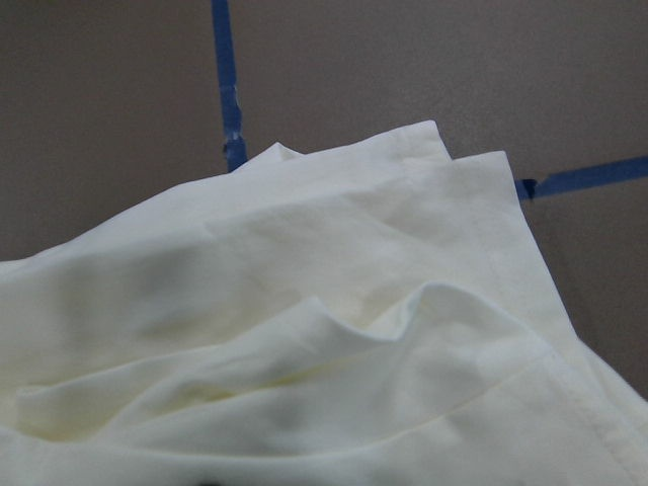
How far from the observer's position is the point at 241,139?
0.772 feet

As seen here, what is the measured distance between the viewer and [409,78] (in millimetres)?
242

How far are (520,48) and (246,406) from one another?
0.716ft

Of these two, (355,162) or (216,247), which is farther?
(355,162)

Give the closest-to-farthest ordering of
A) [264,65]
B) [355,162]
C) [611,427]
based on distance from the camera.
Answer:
[611,427] → [355,162] → [264,65]

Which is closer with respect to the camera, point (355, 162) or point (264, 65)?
point (355, 162)

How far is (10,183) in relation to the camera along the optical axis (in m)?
0.237

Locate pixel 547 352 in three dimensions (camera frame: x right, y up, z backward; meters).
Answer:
(0.080, -0.040, -0.169)

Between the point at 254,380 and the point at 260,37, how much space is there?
192mm

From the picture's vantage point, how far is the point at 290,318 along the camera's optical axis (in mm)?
176

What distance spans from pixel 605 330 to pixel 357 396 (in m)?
0.098

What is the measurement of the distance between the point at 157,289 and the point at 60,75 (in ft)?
0.537

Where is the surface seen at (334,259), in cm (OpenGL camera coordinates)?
(0.4, -0.8, -19.3)

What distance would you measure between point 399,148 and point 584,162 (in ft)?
0.271

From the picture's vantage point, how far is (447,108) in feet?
0.757

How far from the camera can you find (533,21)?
0.817 feet

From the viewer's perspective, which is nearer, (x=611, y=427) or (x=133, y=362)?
(x=611, y=427)

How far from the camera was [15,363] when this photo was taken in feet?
0.611

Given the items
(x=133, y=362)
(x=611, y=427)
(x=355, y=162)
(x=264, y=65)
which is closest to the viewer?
(x=611, y=427)

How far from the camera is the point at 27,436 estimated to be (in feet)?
0.577

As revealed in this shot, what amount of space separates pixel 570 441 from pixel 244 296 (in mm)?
128

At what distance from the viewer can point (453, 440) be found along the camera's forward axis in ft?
0.527

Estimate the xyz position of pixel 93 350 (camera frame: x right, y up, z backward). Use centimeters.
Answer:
(-9.2, -4.4, -18.6)
